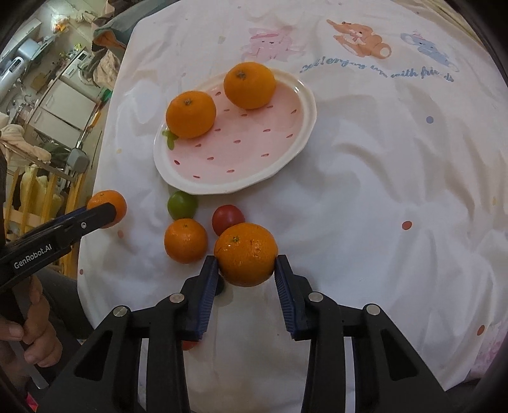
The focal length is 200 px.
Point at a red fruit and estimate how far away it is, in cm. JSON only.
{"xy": [227, 218], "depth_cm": 16.9}
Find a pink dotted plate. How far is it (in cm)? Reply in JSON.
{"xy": [304, 120], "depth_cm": 17.5}
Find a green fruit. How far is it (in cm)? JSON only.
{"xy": [181, 205], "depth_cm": 18.8}
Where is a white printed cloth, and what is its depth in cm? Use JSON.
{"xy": [396, 177], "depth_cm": 14.1}
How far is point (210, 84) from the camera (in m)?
0.238
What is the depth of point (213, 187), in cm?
17.8
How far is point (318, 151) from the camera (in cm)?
17.0
